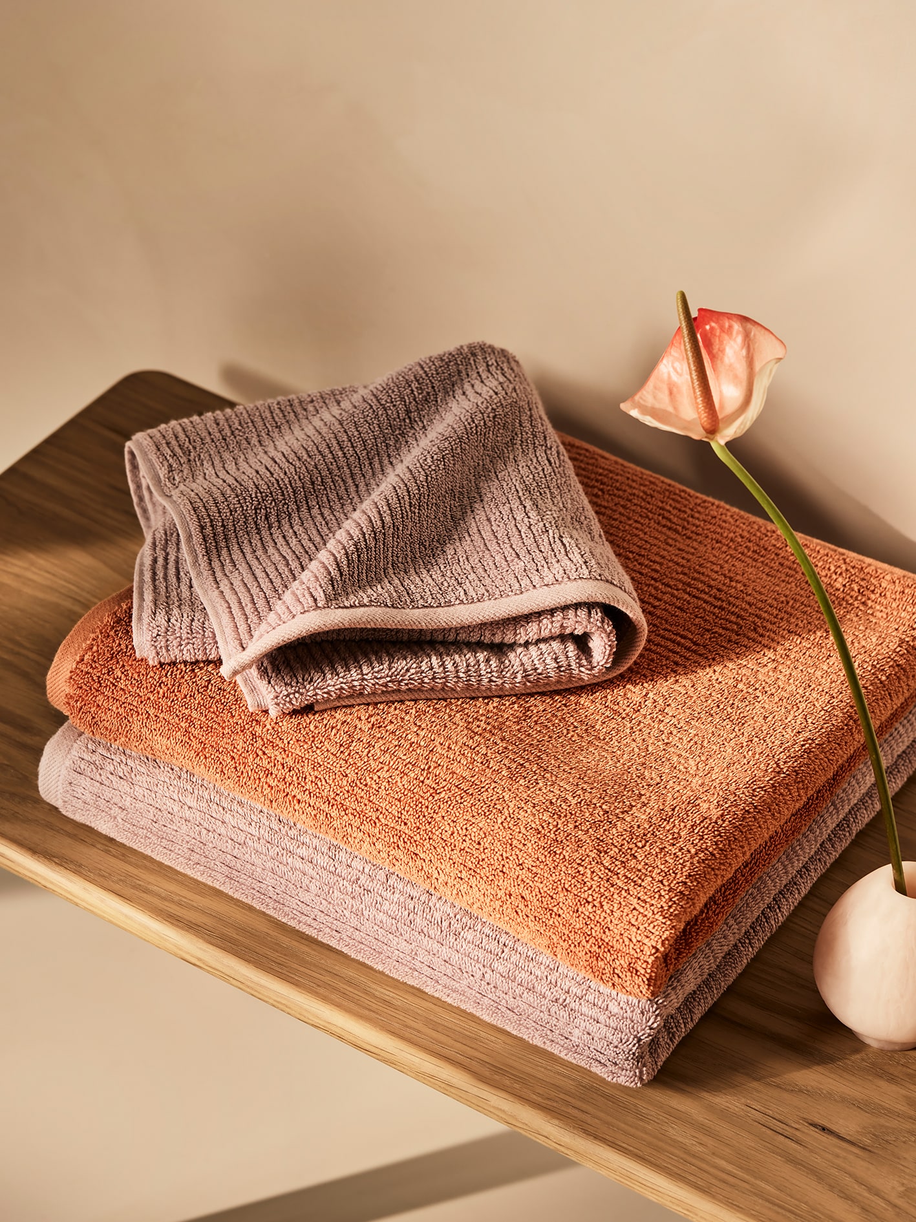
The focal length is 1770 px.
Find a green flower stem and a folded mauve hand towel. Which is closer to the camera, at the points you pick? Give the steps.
Green flower stem: at (841, 649), depth ≈ 84.5 cm
Folded mauve hand towel: at (380, 545), depth ≈ 98.1 cm
Depths: 84.5 < 98.1
Closer to the camera: green flower stem
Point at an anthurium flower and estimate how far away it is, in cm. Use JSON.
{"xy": [718, 414], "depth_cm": 85.2}
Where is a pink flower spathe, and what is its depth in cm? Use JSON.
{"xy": [726, 372], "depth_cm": 85.2}
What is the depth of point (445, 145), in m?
1.175
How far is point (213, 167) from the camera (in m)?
1.296
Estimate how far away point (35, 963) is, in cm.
128.2
